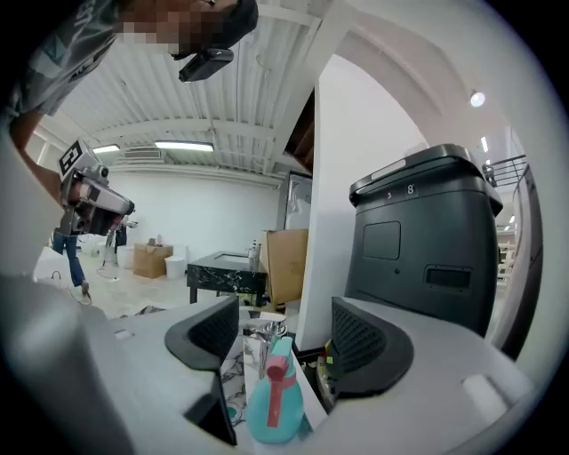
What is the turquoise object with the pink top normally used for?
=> Spraying liquid
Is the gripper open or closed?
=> Open
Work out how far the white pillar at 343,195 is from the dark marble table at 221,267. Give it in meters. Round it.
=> 0.9
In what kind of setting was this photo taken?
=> A large indoor room with white walls
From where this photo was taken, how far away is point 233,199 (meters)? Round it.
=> 3.3
